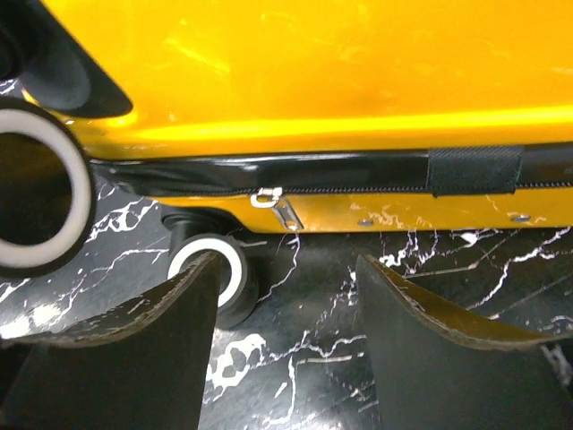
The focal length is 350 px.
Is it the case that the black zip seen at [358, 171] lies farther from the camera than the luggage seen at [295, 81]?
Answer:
Yes.
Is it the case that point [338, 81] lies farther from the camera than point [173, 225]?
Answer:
No.
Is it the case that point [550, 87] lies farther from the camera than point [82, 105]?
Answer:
No.
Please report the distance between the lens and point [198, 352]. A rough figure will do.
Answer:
12 centimetres.
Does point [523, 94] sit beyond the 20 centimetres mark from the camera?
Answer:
No.
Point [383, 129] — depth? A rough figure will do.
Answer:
12 centimetres.
